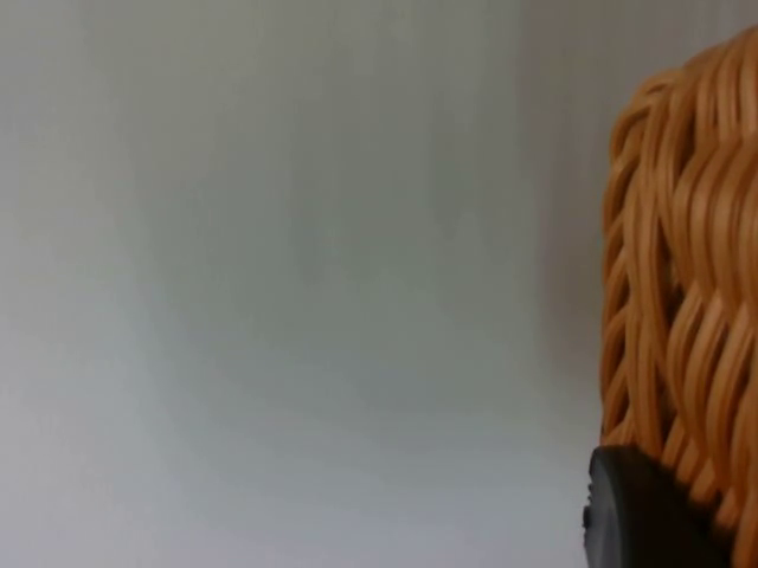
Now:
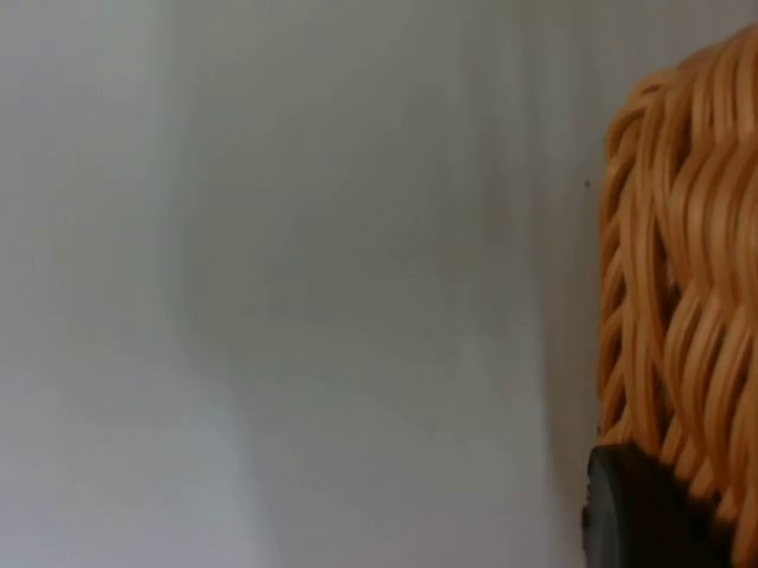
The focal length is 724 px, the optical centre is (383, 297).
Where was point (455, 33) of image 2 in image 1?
out of view
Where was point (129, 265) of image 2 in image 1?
[533, 79]
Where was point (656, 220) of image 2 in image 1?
moved
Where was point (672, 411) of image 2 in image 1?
moved
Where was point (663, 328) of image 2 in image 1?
moved
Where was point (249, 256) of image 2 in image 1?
[596, 88]
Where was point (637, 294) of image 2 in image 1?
moved
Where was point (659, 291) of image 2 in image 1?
moved
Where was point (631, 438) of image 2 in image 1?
moved
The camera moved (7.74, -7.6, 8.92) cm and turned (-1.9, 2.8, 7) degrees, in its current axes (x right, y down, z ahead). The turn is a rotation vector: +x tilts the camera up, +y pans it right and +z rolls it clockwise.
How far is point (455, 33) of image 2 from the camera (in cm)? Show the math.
Same point in image 1: out of view, so can't triangulate
Depth ≈ 16.4 cm
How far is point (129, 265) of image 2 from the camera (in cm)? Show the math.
Same point in image 1: (533, 79)
Lens distortion: small
With the camera's turn undone = (533, 79) rotated by (1.9, -2.8, -7) degrees = (469, 40)
Parallax in x = 469 - 129 = 340 px
Pixels from centre = 469 - 383 = 86 px
Depth = (focal length × move right - pixels from centre × move ahead) / parallax = (724 × 7.74 - 86 × 8.92) / 340 = (5603.76 - 767.12) / 340 = 4836.64 / 340 = 14.2 cm
